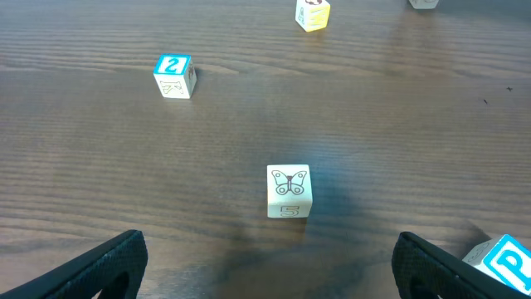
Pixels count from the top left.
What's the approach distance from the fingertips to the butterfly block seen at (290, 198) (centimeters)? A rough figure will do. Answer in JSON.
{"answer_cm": 8}
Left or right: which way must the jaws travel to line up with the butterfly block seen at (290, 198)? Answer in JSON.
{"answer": "right"}
